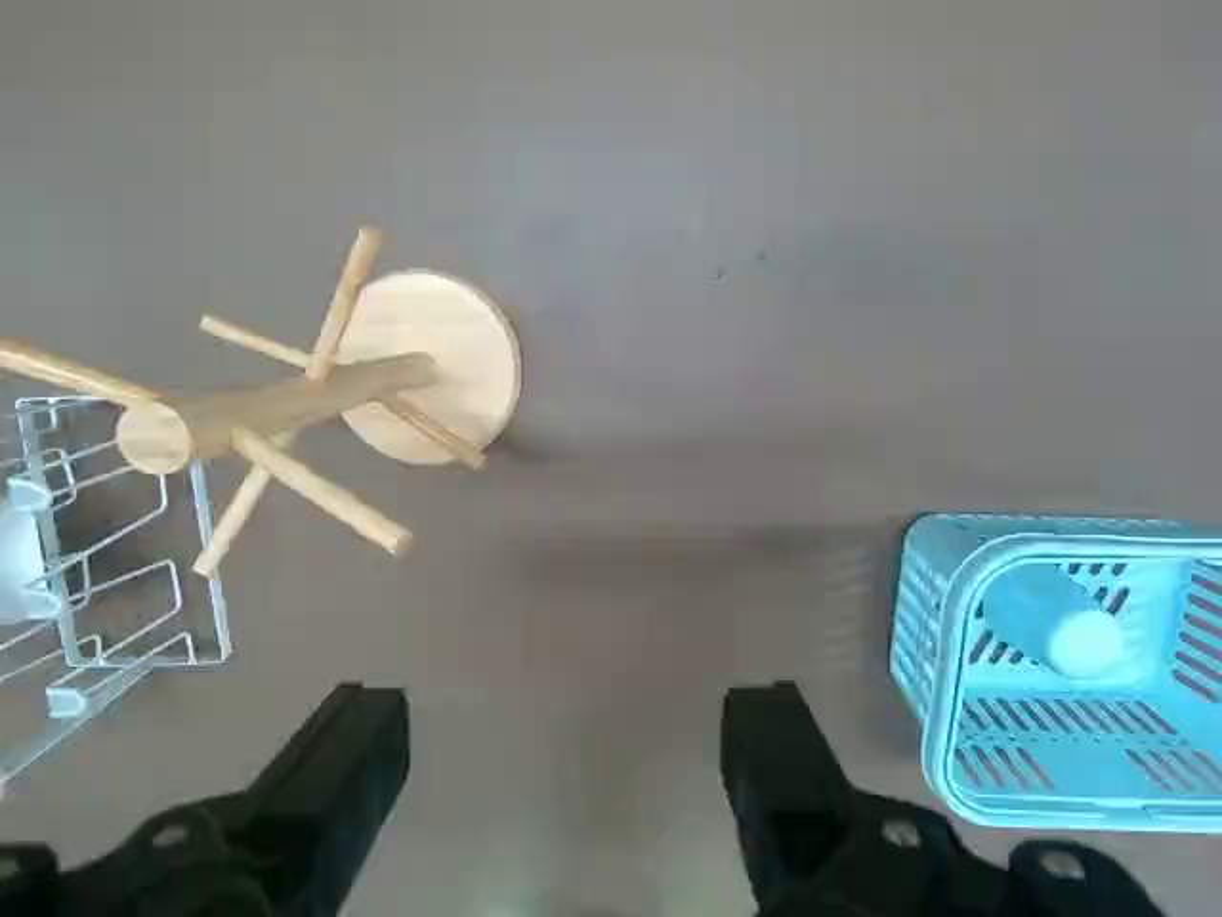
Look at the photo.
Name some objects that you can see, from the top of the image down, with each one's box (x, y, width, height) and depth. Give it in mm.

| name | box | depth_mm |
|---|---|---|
| wooden mug tree | [0, 227, 519, 348] | 537 |
| white wire rack | [0, 397, 231, 392] | 617 |
| blue plastic basket | [890, 514, 332, 319] | 563 |

